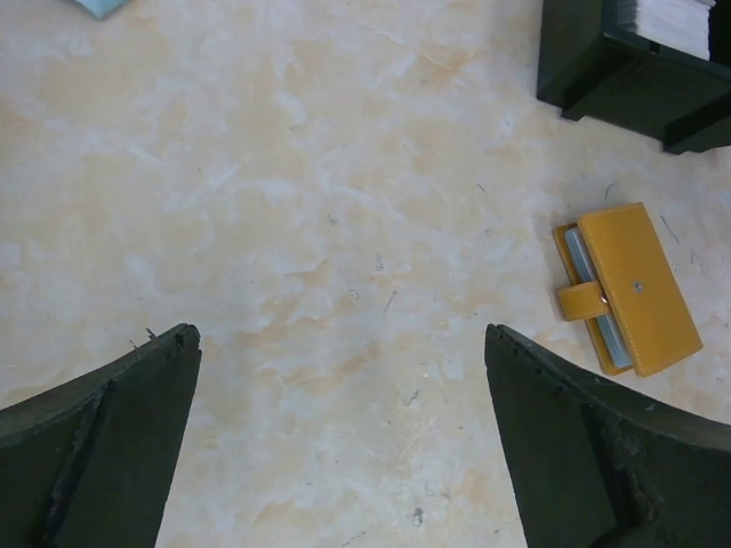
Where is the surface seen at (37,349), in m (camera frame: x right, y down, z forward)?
(-0.165, 0.038, 0.238)

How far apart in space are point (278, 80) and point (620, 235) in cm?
24.1

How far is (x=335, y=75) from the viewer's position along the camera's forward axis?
0.321 metres

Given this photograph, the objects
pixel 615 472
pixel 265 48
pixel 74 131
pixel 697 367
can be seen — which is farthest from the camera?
pixel 697 367

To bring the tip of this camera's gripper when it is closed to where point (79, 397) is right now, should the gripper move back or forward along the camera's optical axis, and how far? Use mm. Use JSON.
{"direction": "back", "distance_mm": 63}

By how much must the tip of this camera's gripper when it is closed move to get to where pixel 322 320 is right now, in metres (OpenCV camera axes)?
(-0.017, 0.007, 0.134)

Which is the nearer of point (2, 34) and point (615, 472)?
point (615, 472)

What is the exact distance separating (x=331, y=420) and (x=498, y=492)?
10.8cm

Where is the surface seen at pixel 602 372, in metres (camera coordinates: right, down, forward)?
(0.154, 0.065, 0.328)

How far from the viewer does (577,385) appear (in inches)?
4.05

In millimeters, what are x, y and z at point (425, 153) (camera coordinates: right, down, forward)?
(39, -79, 327)

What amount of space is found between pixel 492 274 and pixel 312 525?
0.600 feet

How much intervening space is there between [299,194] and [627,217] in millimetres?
216

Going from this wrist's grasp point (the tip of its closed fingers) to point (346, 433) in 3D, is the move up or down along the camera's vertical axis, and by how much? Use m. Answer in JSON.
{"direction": "down", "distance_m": 0.069}

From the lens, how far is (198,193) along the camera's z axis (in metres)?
0.278

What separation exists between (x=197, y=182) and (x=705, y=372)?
36.2 cm

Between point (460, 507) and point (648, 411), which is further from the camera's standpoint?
point (460, 507)

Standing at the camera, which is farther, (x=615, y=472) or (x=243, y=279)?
(x=243, y=279)

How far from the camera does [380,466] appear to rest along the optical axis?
0.900ft

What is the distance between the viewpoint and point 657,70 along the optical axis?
305mm

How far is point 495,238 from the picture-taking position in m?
0.328

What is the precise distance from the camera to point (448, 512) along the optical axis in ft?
0.917

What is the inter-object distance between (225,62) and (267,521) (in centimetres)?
26.7

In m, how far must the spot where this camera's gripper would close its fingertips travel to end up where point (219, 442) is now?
0.142

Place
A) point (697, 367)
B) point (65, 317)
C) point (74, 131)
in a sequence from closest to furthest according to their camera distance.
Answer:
point (65, 317)
point (74, 131)
point (697, 367)

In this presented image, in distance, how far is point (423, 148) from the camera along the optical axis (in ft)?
1.074

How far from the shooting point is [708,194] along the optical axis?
1.283 ft
